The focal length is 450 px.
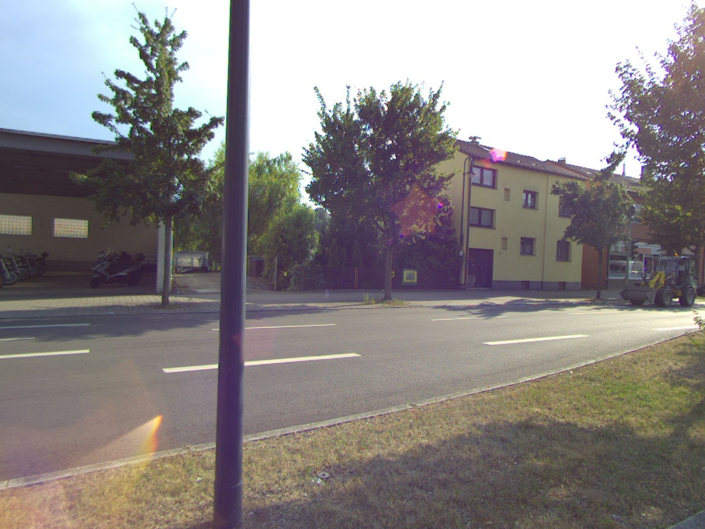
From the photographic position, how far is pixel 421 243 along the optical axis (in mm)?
24192

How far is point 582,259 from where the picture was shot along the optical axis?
33233mm

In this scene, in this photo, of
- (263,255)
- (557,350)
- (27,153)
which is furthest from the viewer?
(263,255)

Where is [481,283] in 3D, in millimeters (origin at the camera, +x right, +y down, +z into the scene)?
(7450, 1034, 26138)

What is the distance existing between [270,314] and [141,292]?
6406mm

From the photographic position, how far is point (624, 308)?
16990mm

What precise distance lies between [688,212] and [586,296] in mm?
18198

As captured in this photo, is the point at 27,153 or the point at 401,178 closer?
the point at 401,178

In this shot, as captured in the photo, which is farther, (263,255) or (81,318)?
(263,255)

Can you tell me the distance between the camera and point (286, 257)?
23012 mm

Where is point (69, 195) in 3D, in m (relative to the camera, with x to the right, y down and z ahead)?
(-19.67, -4.62, 31.90)

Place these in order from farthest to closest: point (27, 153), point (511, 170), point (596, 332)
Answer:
point (511, 170) → point (27, 153) → point (596, 332)

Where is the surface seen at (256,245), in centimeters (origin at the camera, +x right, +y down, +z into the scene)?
(-602, -112, 2876)

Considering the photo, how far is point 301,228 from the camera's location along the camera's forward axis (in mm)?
25482

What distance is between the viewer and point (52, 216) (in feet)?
104

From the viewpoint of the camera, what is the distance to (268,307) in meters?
14.2

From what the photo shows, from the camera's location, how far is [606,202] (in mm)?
23219

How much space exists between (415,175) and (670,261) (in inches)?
576

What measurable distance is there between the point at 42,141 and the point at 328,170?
31.1ft

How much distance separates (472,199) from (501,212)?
2.46 m

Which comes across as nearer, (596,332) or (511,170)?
(596,332)

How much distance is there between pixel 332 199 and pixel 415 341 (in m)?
9.69

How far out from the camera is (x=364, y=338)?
874 cm
